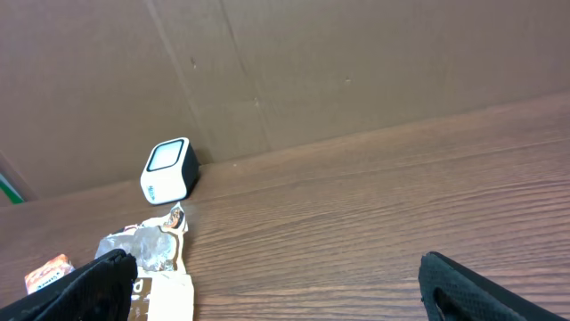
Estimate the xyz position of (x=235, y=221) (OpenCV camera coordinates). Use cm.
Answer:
(-7.3, 9.6, 44.9)

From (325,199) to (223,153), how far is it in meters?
0.33

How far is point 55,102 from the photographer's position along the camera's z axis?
0.69 m

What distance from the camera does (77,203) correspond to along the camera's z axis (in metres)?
0.71

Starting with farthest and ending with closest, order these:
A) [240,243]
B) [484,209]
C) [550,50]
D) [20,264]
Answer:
[20,264]
[550,50]
[240,243]
[484,209]

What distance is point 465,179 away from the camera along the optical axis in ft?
1.26

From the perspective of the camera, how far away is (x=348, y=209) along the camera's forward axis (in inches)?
15.66

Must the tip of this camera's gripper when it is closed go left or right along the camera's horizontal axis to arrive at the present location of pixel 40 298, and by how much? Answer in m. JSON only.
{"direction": "left", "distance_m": 0.052}

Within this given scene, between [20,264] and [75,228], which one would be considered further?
[75,228]

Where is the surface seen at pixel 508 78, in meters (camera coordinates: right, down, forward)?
(0.412, -0.146, 0.519)

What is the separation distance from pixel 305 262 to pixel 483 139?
0.35 metres

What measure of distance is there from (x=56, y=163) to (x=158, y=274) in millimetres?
661

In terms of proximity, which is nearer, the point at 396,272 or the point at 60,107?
the point at 396,272

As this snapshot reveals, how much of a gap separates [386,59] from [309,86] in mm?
152

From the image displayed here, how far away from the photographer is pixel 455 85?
537 millimetres

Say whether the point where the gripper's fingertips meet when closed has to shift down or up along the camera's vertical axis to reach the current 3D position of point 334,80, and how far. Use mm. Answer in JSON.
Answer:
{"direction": "up", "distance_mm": 189}

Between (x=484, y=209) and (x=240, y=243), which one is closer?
(x=484, y=209)

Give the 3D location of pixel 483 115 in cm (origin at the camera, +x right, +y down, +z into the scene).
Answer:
(36.5, -8.0, 52.1)

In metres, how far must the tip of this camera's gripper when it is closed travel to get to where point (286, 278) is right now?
0.25

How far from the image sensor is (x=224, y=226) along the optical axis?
0.45 m

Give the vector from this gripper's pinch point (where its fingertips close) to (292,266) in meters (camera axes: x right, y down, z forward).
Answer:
(0.012, 0.090, 0.242)

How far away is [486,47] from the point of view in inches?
19.72

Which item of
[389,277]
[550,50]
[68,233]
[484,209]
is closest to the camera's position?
[389,277]

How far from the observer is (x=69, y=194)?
0.79 m

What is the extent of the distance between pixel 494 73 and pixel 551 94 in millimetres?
110

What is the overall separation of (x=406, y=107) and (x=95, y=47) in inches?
25.81

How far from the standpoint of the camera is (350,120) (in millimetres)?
600
